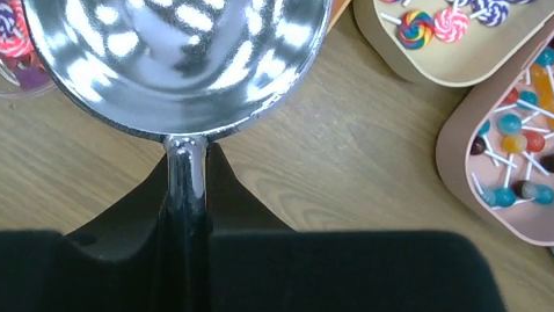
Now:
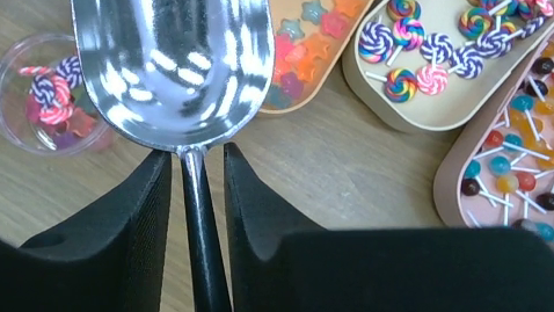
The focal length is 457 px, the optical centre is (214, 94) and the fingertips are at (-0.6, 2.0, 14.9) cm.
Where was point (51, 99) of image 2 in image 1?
[11, 27]
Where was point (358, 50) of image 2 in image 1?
out of view
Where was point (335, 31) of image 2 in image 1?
out of view
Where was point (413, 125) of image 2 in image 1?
[425, 77]
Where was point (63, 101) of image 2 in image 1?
[25, 30]
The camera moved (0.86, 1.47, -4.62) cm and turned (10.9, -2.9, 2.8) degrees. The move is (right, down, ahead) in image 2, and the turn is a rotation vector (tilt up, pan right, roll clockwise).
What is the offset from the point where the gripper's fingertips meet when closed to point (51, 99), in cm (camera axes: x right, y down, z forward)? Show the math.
Same point in image 1: (11, 27)
Lens distortion: small
Without the rotation = (11, 27) rotated by (-10.9, 2.9, -2.8) degrees = (39, 124)
Shift in y = 124 - 99 = 25 px
Pixels from centre = 124 - 94 = 30 px
Depth = (focal length · move down - pixels from centre · move ahead) / shift = (457 · 1.47 - 30 · (-4.62)) / 25 = (671.79 - (-138.6)) / 25 = 810.39 / 25 = 32.4 cm
Right of the camera = (x - centre x) · depth / focal length = (51 - 214) · 32.4 / 457 = -11.6 cm
Down from the camera = (y - centre y) · depth / focal length = (99 - 94) · 32.4 / 457 = 0.4 cm
From the fingertips = (right, down, depth) - fingertips = (-11.6, 0.4, 32.4) - (-0.6, 2.0, 14.9) = (-11.0, -1.6, 17.5) cm
Would closing now pinch that exact spot? no
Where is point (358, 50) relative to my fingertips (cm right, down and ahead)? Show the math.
Same point in image 1: out of view, so can't triangulate
Depth ≈ 35.6 cm
Right of the camera = (x - centre x) · depth / focal length = (358 - 214) · 35.6 / 457 = 11.2 cm
Down from the camera = (y - centre y) · depth / focal length = (50 - 94) · 35.6 / 457 = -3.4 cm
From the fingertips = (right, down, depth) - fingertips = (11.2, -3.4, 35.6) - (-0.6, 2.0, 14.9) = (11.8, -5.4, 20.7) cm
Would closing now pinch that exact spot? no
